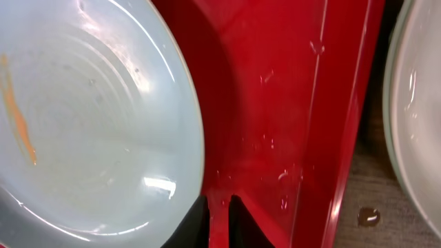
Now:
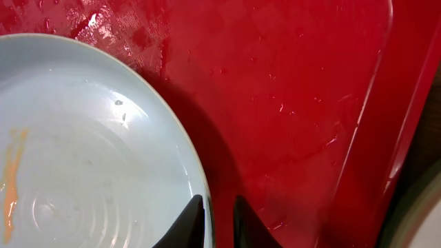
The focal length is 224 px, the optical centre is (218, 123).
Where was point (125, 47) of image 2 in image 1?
out of view
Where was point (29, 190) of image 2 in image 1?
[28, 112]
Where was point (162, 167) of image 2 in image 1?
[133, 49]
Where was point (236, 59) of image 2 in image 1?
out of view
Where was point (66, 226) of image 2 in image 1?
[71, 136]
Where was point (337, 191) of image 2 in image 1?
[327, 11]
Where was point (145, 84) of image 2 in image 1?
out of view
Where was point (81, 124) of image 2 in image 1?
[42, 29]
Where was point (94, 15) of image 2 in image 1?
out of view
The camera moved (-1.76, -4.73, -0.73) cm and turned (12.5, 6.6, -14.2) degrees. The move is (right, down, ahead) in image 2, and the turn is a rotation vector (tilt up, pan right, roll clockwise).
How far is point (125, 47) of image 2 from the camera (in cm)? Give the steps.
Same point in image 1: out of view, so can't triangulate
Depth by eye ≈ 12.2 cm
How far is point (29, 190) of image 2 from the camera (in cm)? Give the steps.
Same point in image 1: (28, 112)
Lens distortion: small
With the camera's turn undone = (28, 112) rotated by (-12.5, -6.6, 14.2) degrees = (-15, 107)
Shift in y = 107 − 190 = -83 px
Pixels from centre = 107 − 123 = -16 px
Depth = (focal length × move down − pixels from centre × move ahead) ÷ shift = (224 × (-4.73) − (-16) × (-0.73)) ÷ (-83) = (-1059.52 − 11.68) ÷ (-83) = -1071.2 ÷ (-83) = 12.9 cm
